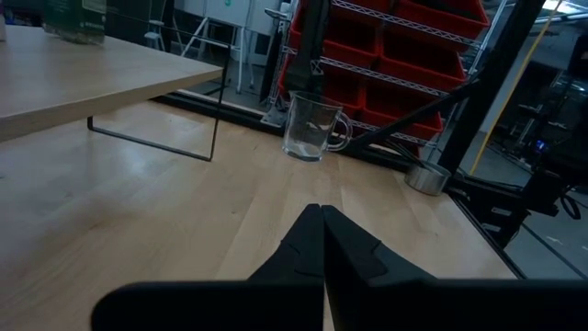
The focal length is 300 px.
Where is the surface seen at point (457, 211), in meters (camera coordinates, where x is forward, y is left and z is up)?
(0.558, -0.305, -0.082)

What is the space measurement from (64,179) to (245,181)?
222 mm

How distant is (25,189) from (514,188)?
887mm

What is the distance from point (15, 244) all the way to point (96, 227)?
0.057 meters

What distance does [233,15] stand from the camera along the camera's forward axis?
4.820m

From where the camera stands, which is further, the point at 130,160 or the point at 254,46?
the point at 254,46

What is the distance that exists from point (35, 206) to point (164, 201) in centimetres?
11.9

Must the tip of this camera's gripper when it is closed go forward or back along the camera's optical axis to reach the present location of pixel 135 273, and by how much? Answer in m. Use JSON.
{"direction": "forward", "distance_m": 0.140}

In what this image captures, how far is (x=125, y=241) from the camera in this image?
0.280 meters

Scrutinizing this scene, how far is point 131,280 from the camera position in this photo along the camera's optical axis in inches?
9.55

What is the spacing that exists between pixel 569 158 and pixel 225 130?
2.345ft

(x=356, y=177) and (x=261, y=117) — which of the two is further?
(x=261, y=117)

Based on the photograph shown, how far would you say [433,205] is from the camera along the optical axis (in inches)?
21.96

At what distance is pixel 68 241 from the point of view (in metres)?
0.262

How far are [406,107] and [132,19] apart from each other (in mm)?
3090

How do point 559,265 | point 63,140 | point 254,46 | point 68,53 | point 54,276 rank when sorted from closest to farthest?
point 54,276 < point 68,53 < point 63,140 < point 559,265 < point 254,46

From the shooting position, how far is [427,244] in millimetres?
421

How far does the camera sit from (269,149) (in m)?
0.600

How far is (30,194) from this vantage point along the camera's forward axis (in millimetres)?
304

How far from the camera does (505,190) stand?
0.673 m

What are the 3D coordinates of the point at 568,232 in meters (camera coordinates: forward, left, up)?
(2.665, -2.466, -0.578)

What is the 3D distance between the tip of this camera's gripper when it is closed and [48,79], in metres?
0.205

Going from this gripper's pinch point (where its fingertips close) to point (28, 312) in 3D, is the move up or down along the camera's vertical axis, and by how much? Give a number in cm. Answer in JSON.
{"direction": "down", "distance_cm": 7.8}

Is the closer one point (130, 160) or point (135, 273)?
point (135, 273)

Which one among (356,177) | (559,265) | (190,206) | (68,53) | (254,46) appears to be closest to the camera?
(68,53)

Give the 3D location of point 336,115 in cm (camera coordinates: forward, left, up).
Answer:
(57.4, -7.8, 10.2)

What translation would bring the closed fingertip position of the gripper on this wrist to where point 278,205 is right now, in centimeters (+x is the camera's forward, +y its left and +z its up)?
(30.5, 3.4, -3.3)
